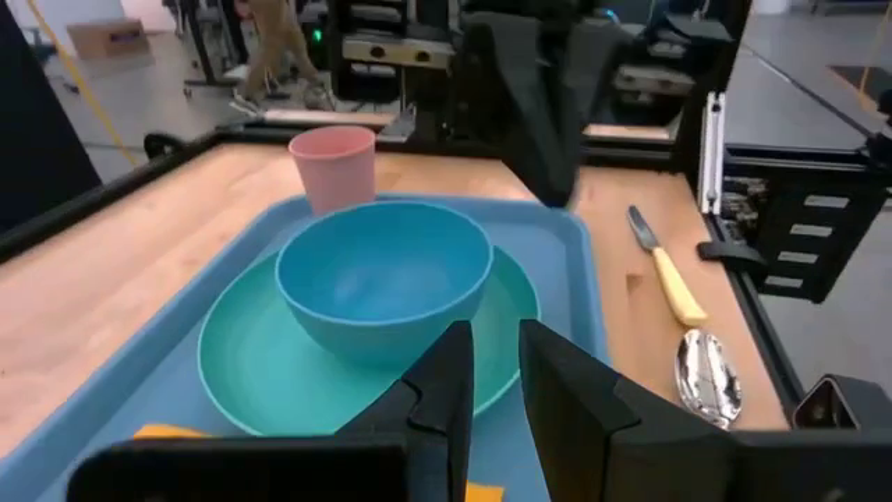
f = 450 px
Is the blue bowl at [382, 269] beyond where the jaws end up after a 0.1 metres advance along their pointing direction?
yep
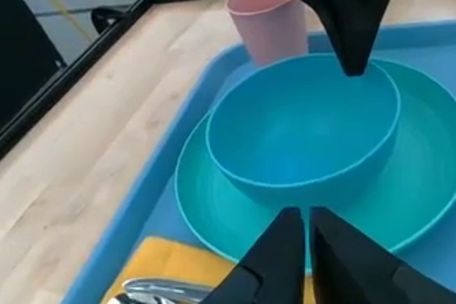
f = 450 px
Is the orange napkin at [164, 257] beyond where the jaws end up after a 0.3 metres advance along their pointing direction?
nope
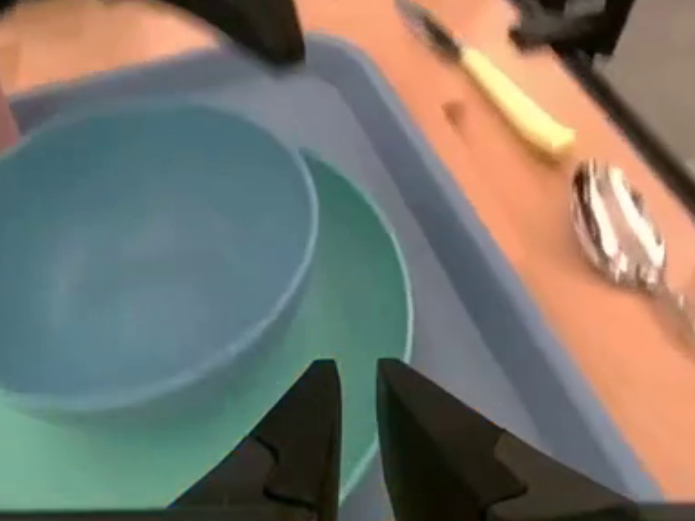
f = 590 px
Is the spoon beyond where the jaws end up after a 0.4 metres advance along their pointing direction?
nope
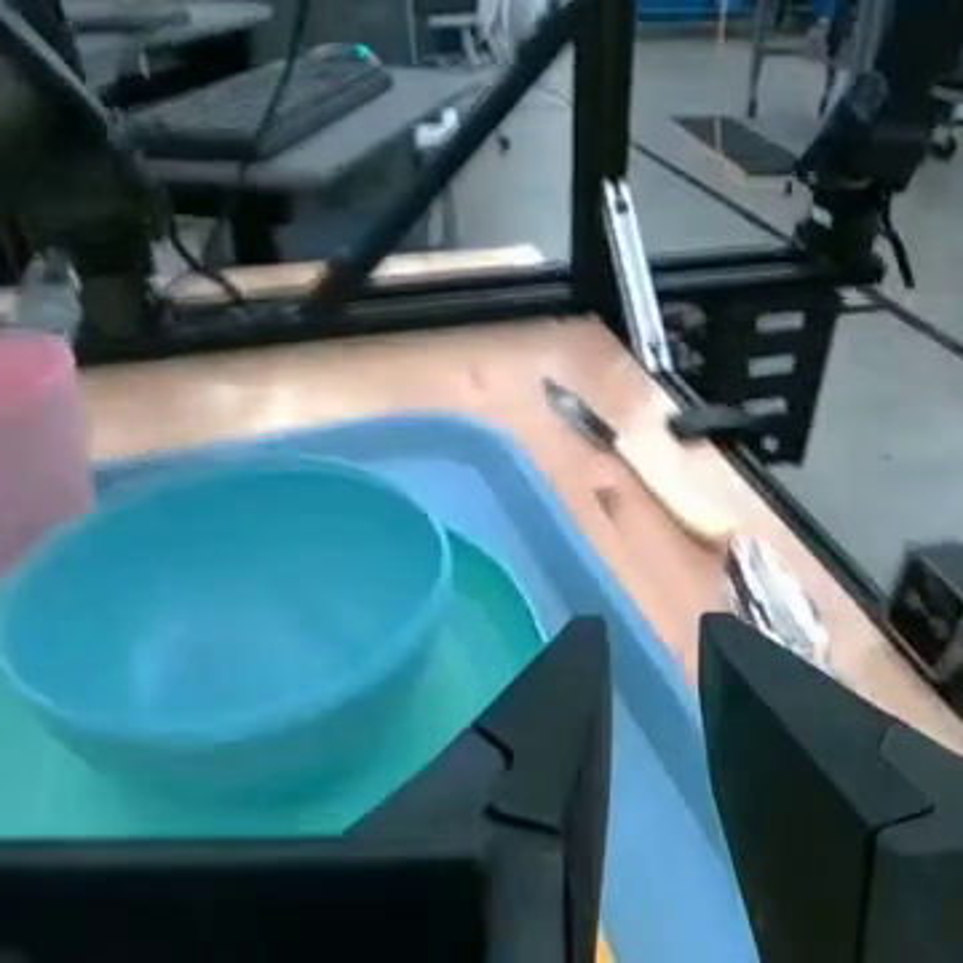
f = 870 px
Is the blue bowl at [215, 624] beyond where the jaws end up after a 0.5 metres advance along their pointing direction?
nope
